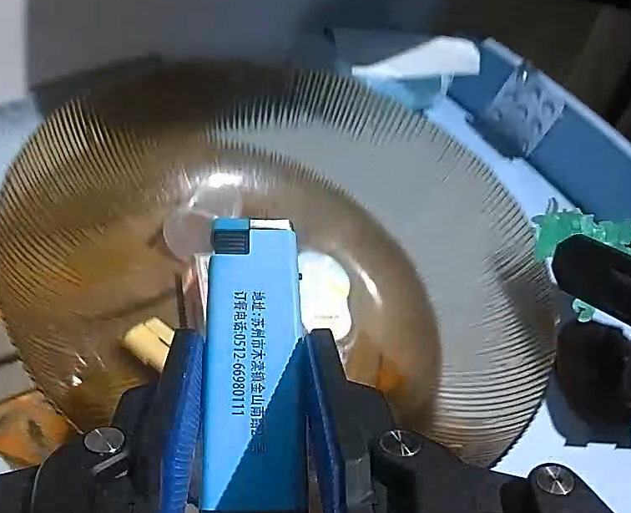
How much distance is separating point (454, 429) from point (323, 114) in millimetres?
211

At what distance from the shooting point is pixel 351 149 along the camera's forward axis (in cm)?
33.7

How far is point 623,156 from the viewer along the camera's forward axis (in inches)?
15.96

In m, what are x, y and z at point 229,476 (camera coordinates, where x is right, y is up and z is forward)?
(-0.017, -0.047, 0.100)

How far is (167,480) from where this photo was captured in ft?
0.241

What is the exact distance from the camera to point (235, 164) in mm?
306

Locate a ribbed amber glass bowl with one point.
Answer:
[465, 190]

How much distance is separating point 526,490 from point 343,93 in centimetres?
28.7

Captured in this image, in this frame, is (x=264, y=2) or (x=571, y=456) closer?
(x=571, y=456)

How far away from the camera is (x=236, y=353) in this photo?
0.116 m

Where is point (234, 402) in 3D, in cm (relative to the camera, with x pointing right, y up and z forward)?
(-1.7, -3.2, 10.9)

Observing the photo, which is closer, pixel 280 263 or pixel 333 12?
pixel 280 263

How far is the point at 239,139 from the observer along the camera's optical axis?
12.33 inches

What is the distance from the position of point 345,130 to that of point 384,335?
137 mm

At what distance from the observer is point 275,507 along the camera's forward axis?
0.323 feet

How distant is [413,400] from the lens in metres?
0.260

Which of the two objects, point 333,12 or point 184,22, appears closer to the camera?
point 184,22

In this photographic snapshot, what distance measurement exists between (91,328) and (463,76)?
445 millimetres
